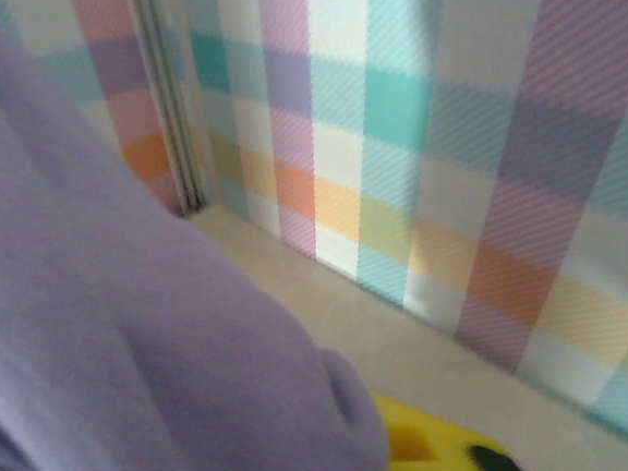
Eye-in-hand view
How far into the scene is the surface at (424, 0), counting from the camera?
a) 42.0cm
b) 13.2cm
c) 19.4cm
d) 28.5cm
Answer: a) 42.0cm
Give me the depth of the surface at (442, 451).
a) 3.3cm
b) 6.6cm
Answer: b) 6.6cm
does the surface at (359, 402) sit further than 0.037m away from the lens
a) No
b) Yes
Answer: b) Yes
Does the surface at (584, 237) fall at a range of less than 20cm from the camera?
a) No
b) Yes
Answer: a) No
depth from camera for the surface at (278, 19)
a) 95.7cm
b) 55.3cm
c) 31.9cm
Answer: b) 55.3cm
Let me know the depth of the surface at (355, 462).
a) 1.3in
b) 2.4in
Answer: b) 2.4in
